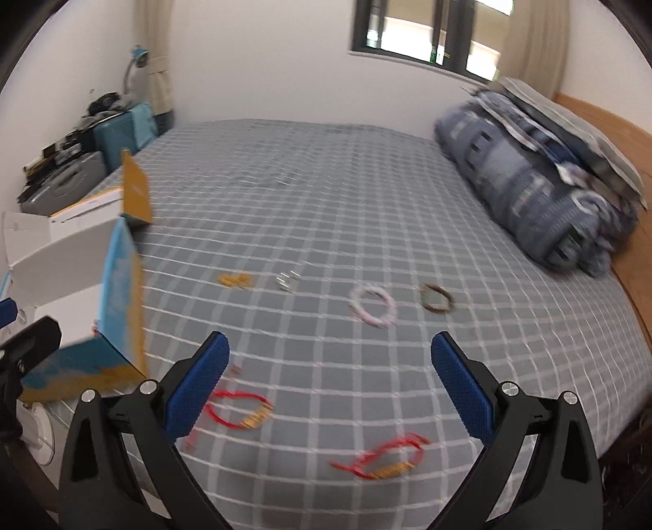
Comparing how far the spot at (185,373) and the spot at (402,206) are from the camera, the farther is the spot at (402,206).
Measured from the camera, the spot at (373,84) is ninety-four centimetres away.
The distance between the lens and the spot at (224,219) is fifty-three centimetres.
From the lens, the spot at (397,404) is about twenty-six centimetres away.
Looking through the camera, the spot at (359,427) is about twenty-four centimetres away.
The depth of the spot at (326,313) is thirty-five centimetres.
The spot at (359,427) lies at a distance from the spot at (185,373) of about twenty-three centimetres.
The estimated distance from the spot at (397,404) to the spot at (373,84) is one hundred twenty-two centimetres.
